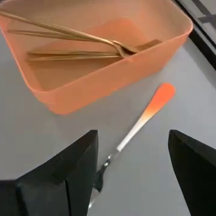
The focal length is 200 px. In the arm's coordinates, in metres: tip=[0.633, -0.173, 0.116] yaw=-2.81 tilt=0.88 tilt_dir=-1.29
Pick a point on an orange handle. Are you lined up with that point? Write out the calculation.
Orange handle: at (139, 123)
Where the gripper would land if lowered vertically: (124, 173)
Gap right in the image: about 0.017 m
Gap up in the image: about 0.052 m
Image right, in the arm's axes = (cos(yaw), sin(yaw)) = (cos(-2.81), sin(-2.81)) = (-0.946, -0.326)
Image up, in the arm's axes = (-sin(yaw), cos(yaw)) = (0.326, -0.946)
Move = gap right * image right + gap up * image up = 0.017 * (-0.946, -0.326) + 0.052 * (0.326, -0.946) = (0.001, -0.055) m
Goal = tip + move = (0.633, -0.173) + (0.001, -0.055) = (0.634, -0.228) m
Length of the move = sqrt(0.001^2 + (-0.055)^2) = 0.055 m
Lined up (within 0.02 m)? 0.055 >= 0.02, so no
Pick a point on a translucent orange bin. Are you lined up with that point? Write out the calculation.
Translucent orange bin: at (97, 62)
Where the gripper would land if lowered vertically: (124, 173)
Gap right in the image: about -0.034 m
Gap up in the image: about 0.132 m
Image right, in the arm's axes = (cos(yaw), sin(yaw)) = (cos(-2.81), sin(-2.81)) = (-0.946, -0.326)
Image up, in the arm's axes = (-sin(yaw), cos(yaw)) = (0.326, -0.946)
Move = gap right * image right + gap up * image up = -0.034 * (-0.946, -0.326) + 0.132 * (0.326, -0.946) = (0.075, -0.114) m
Goal = tip + move = (0.633, -0.173) + (0.075, -0.114) = (0.708, -0.287) m
Length of the move = sqrt(0.075^2 + (-0.114)^2) = 0.136 m
Lined up (within 0.02 m)? 0.136 >= 0.02, so no
